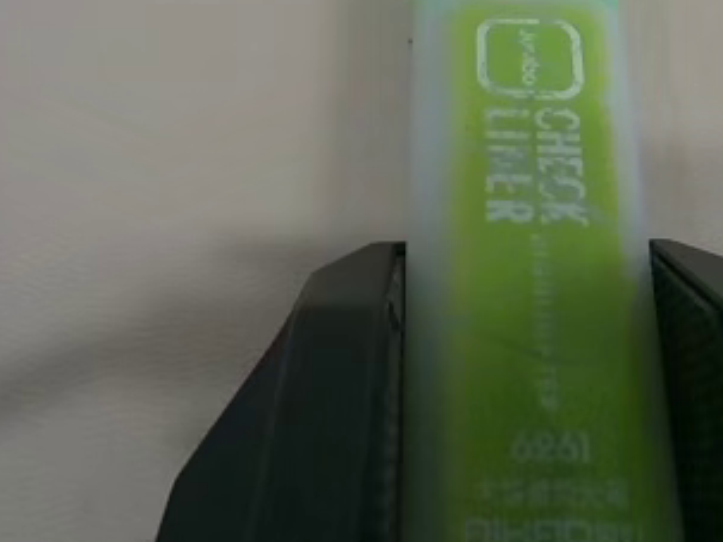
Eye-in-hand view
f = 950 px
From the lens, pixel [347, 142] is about 4.5 in away.
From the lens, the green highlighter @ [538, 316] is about 3.4 in away.
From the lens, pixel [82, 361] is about 4.2 in away.
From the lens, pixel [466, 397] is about 3.3 in away.
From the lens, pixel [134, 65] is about 4.8 in away.
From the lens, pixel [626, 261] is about 3.5 in away.
